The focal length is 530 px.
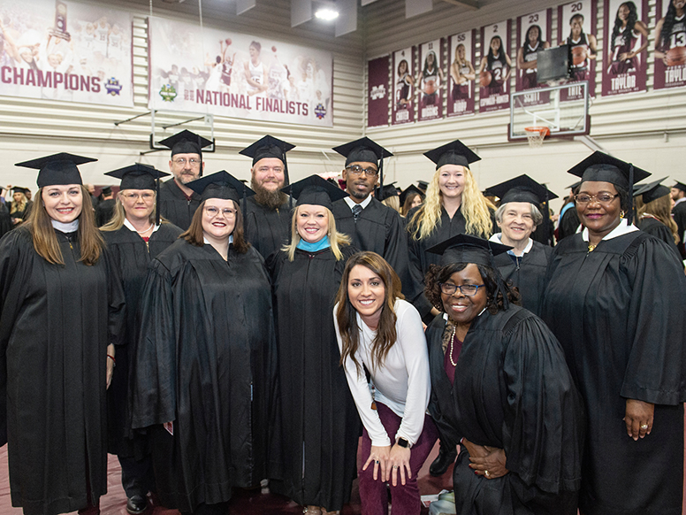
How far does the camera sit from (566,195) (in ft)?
39.1

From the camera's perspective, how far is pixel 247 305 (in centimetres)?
299

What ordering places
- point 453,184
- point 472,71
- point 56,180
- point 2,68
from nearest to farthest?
point 56,180 → point 453,184 → point 2,68 → point 472,71

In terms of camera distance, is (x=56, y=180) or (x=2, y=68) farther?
(x=2, y=68)

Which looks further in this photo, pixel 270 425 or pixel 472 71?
pixel 472 71

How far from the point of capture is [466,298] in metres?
2.38

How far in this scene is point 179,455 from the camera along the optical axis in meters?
2.87

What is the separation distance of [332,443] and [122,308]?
141 centimetres

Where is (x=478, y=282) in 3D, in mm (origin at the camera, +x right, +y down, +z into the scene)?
(603, 112, 2389)

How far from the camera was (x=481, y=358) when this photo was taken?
2338 mm

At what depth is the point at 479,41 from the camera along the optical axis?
13270 millimetres

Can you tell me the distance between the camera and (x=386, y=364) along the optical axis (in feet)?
8.89

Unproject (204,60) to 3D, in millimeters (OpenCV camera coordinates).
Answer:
(-3368, -4785, 12974)

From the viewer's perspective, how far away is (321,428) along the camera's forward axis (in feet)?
9.93

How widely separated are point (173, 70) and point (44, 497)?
1147 cm

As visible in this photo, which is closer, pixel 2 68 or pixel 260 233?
pixel 260 233

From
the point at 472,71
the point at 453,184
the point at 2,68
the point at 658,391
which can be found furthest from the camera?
the point at 472,71

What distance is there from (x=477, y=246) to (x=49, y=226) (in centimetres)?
218

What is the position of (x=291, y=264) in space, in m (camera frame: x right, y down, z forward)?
(-0.30, 0.04, 3.14)

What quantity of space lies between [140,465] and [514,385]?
2.32 meters

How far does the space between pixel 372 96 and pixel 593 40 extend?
6.52 m

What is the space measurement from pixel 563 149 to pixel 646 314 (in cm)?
1044

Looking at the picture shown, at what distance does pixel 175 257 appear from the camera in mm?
2872
